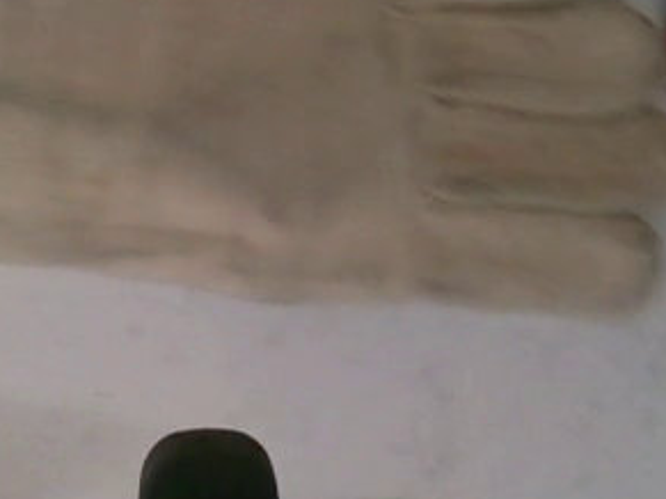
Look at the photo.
Operator: Camera-to-beige glove located at (264, 92) range? Tell me briefly.
Robot: Around 0.269 m.
Operator: Any idea how far the beige glove located at (264, 92) is from the spot at pixel (300, 268)? Tell me briefly.
Robot: Straight line: 0.055 m.
Operator: Camera distance of the spot at pixel (577, 353)? Tell me briefly.
Robot: It's roughly 0.296 m from the lens.
